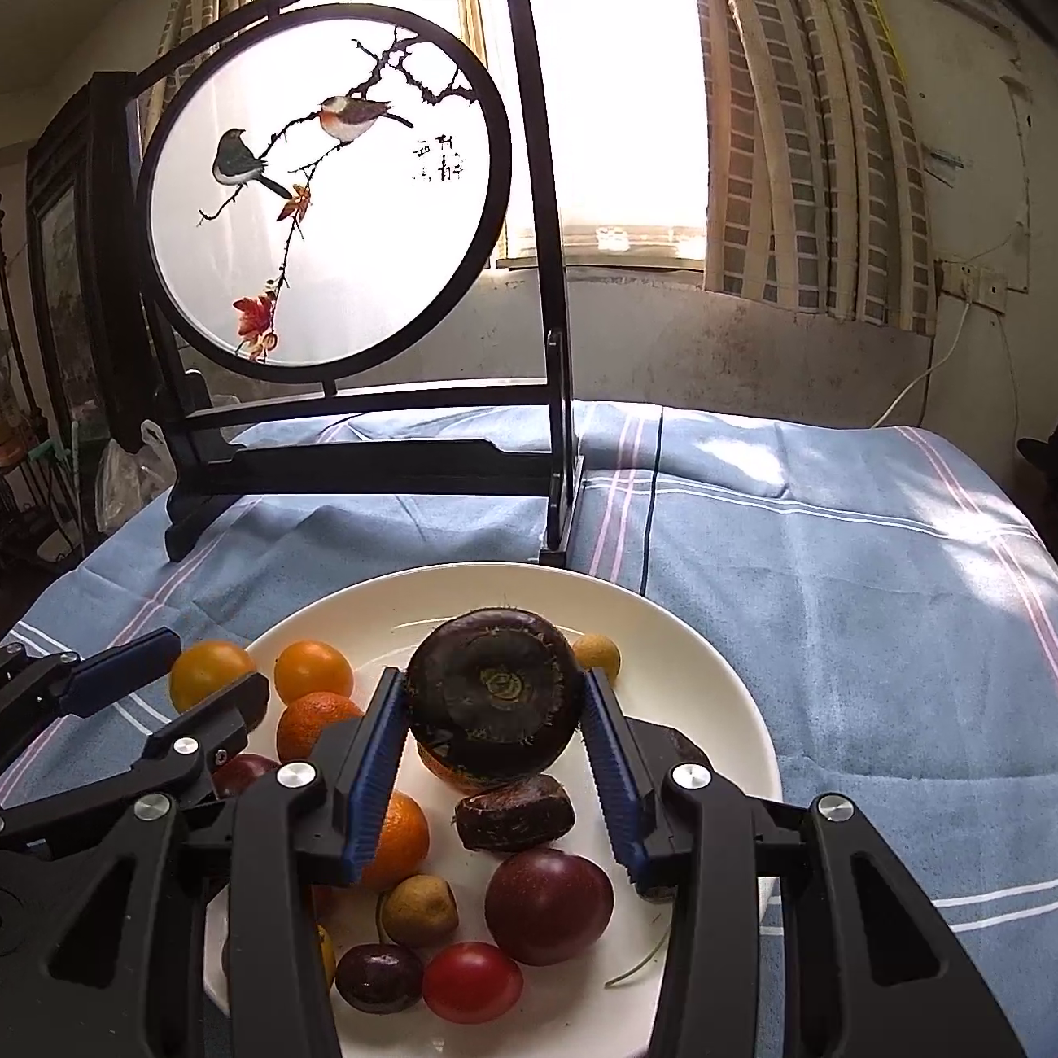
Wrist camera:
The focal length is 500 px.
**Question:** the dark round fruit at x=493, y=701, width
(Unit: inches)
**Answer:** Approximately 1.6 inches

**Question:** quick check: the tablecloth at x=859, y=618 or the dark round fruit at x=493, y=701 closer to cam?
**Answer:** The dark round fruit

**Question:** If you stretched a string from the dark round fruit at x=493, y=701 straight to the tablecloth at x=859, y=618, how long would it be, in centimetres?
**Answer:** Approximately 26.2 centimetres

